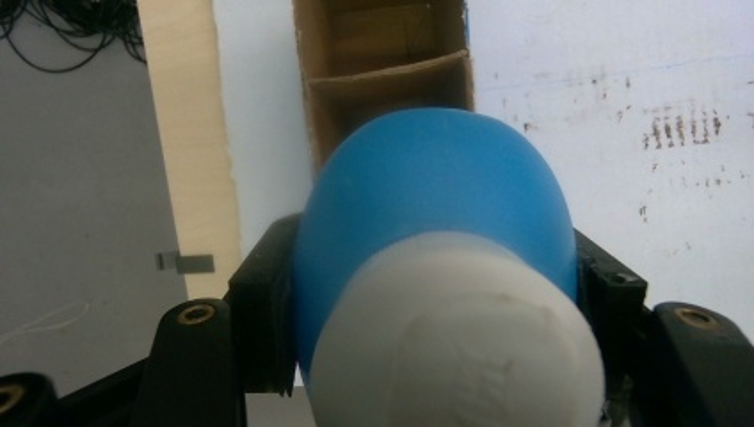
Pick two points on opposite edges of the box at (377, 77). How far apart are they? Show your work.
Real size ~ 9.7 cm
Endpoints: (304, 85), (470, 67)
Size in pixels = sqrt((470 - 304)**2 + (85 - 67)**2) = 167 px
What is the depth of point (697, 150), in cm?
37.4
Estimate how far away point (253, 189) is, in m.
0.416
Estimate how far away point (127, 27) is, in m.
1.051
